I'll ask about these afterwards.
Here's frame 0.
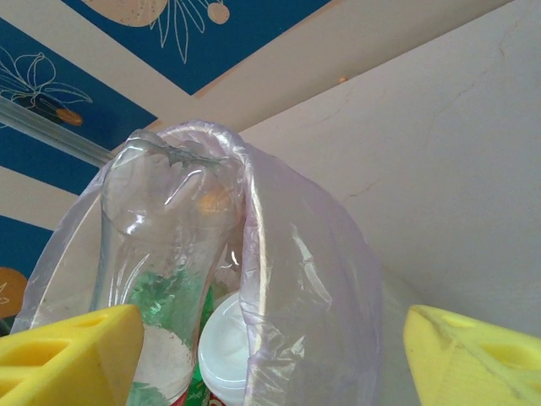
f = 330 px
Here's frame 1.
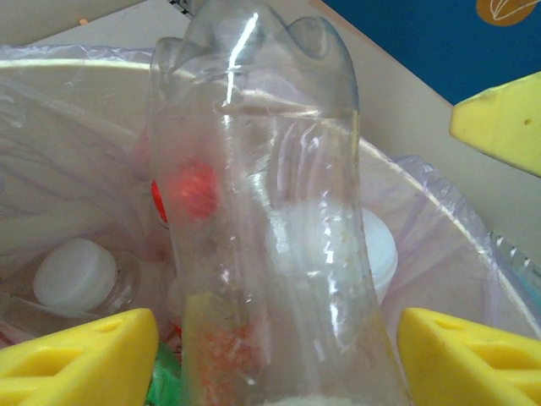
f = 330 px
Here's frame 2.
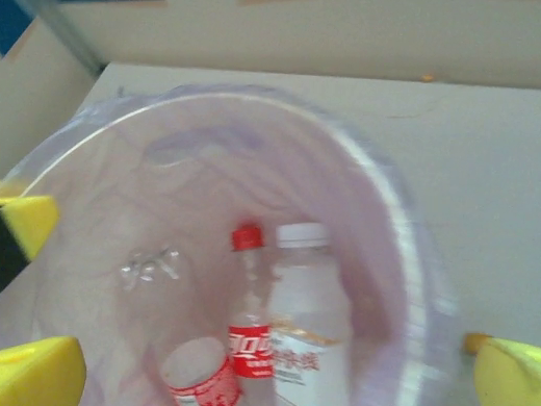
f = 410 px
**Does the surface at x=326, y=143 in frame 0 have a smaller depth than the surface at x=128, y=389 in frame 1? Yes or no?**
no

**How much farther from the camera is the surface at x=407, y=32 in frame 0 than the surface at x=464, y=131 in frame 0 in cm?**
10.5

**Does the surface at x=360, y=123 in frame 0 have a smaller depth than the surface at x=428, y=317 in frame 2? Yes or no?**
no

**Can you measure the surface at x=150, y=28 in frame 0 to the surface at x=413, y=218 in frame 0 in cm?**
51.4

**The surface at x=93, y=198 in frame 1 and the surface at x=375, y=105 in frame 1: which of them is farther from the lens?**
surface at x=375, y=105 in frame 1

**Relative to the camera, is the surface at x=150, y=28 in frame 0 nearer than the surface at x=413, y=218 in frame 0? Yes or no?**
no

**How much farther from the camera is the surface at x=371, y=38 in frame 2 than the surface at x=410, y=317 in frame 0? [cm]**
48.8

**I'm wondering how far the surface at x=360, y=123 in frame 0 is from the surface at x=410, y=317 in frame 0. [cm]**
47.0

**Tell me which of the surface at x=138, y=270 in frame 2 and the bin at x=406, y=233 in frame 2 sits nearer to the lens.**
bin at x=406, y=233 in frame 2

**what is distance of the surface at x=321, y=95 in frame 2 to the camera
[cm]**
63.0

